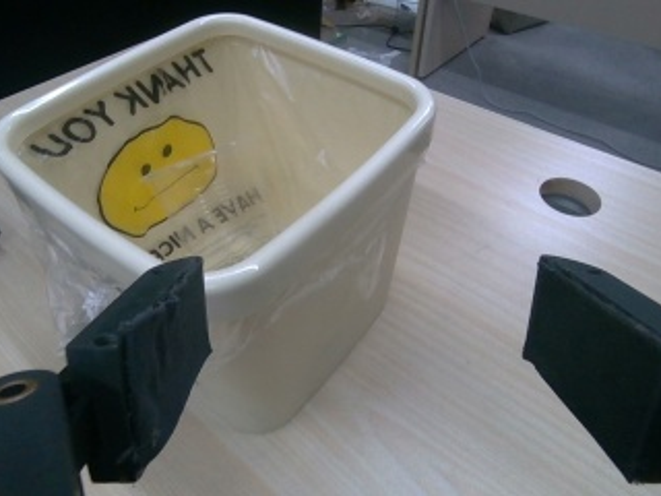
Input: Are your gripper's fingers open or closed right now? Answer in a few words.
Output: Open, spread apart.
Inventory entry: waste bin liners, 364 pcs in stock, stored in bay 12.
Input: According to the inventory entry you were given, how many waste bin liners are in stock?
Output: There are 364 pcs of waste bin liners in stock.
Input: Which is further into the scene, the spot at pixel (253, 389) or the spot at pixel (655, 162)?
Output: The spot at pixel (655, 162) is more distant.
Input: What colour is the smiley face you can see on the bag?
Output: The smiley face is yellow.
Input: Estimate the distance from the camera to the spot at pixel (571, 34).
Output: Maybe 2.123 m.
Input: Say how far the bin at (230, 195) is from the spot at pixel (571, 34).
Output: The distance is about 2.375 m.
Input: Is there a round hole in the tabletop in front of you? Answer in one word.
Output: Yes
